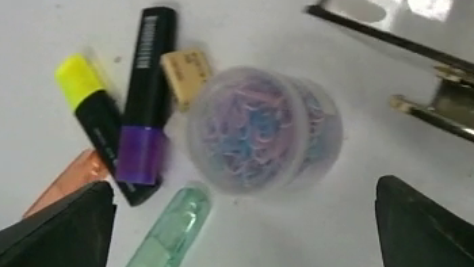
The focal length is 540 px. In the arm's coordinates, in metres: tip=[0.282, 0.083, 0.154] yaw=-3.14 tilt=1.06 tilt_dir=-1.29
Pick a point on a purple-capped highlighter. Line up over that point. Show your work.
Purple-capped highlighter: at (146, 107)
Spot straight below the gripper: (372, 188)
Gap right in the picture: about -0.124 m
Gap up in the picture: about 0.047 m
Picture right, in the arm's axes = (cos(yaw), sin(yaw)) = (cos(-3.14), sin(-3.14)) = (-1.000, -0.002)
Picture up, in the arm's axes = (-sin(yaw), cos(yaw)) = (0.002, -1.000)
Move = gap right * picture right + gap up * picture up = -0.124 * (-1.000, -0.002) + 0.047 * (0.002, -1.000) = (0.124, -0.047) m
Goal = tip + move = (0.282, 0.083) + (0.124, -0.047) = (0.406, 0.036) m
Length of the move = sqrt(0.124^2 + (-0.047)^2) = 0.133 m
Lined up before moving (within 0.02 m)? 0.133 >= 0.02, so no
